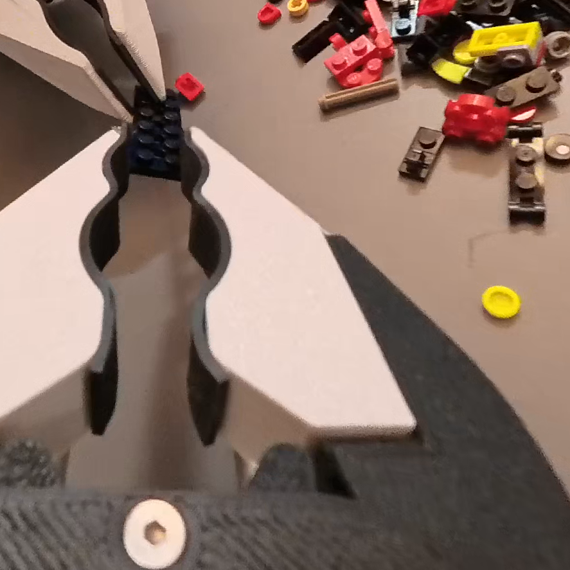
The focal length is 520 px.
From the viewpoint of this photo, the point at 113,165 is 0.109 m away.
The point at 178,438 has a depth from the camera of 0.172 m.
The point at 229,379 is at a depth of 0.073 m.
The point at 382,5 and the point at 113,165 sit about 0.128 m from each other.
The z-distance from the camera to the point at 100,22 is 0.231 m.
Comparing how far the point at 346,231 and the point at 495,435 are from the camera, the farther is the point at 346,231.
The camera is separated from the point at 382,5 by 0.184 m.
